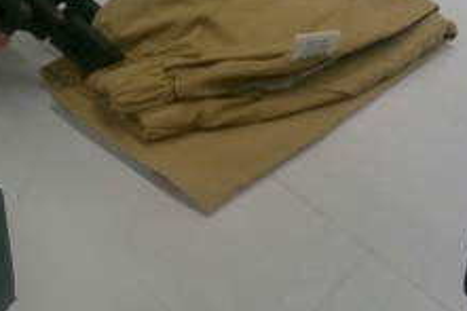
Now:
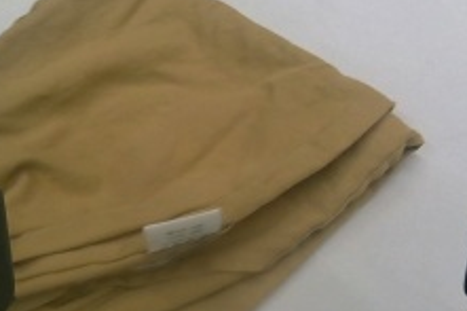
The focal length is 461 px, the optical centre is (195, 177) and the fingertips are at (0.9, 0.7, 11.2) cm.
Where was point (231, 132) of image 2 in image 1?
[327, 20]
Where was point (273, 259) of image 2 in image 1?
[359, 88]
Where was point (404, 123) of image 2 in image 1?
[445, 18]
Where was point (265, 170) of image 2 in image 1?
[357, 29]
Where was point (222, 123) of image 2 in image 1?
[321, 15]
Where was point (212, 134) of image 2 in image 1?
[315, 20]
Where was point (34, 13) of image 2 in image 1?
out of view
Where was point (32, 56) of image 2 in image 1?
out of view
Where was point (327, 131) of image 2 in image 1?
[394, 17]
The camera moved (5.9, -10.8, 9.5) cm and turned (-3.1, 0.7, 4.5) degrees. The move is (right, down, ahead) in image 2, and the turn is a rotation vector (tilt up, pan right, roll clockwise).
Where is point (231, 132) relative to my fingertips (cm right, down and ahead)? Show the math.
Match in image 1: (327, 20)
Lens distortion: small
Corrected for the turn = (327, 20) rotated by (3.1, -0.7, -4.5) degrees = (310, -18)
Disparity in y = -18 - 132 = -150 px
Pixels from centre = -18 - 177 = -195 px
Depth = (focal length × move down - pixels from centre × move ahead) / disparity = (461 × (-10.8) - (-195) × 9.5) / (-150) = (-4978.8 - (-1852.5)) / (-150) = -3126.3 / (-150) = 20.8 cm
Right of the camera = (x - centre x) × depth / focal length = (231 - 195) × 20.8 / 461 = 1.6 cm
Down from the camera = (y - centre y) × depth / focal length = (132 - 177) × 20.8 / 461 = -2.0 cm
Offset = (right, down, depth) - fingertips = (1.6, -2.0, 20.8) - (0.9, 0.7, 11.2) = (0.7, -2.7, 9.6) cm
Between the fingers? no
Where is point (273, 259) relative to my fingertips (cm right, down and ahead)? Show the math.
Match in image 1: (359, 88)
Lens distortion: small
Corrected for the turn = (359, 88) rotated by (3.1, -0.7, -4.5) degrees = (346, 50)
Disparity in y = 50 - 259 = -209 px
Pixels from centre = 50 - 177 = -127 px
Depth = (focal length × move down - pixels from centre × move ahead) / disparity = (461 × (-10.8) - (-127) × 9.5) / (-209) = (-4978.8 - (-1206.5)) / (-209) = -3772.3 / (-209) = 18.0 cm
Right of the camera = (x - centre x) × depth / focal length = (273 - 195) × 18.0 / 461 = 3.0 cm
Down from the camera = (y - centre y) × depth / focal length = (259 - 177) × 18.0 / 461 = 3.2 cm
Offset = (right, down, depth) - fingertips = (3.0, 3.2, 18.0) - (0.9, 0.7, 11.2) = (2.1, 2.5, 6.8) cm
Between the fingers? no
